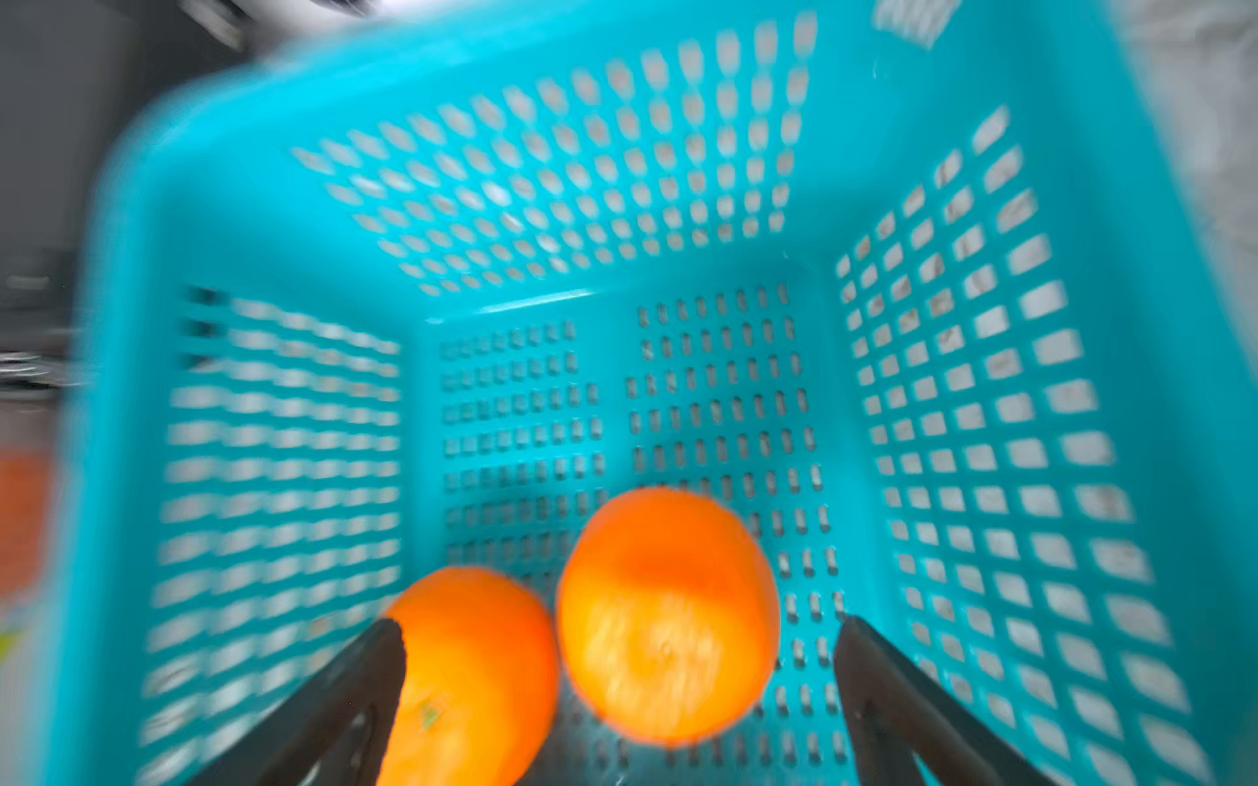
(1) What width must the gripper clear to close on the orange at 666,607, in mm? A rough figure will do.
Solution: Around 68mm across.
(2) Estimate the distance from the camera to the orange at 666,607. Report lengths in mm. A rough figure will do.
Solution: Looks like 126mm.
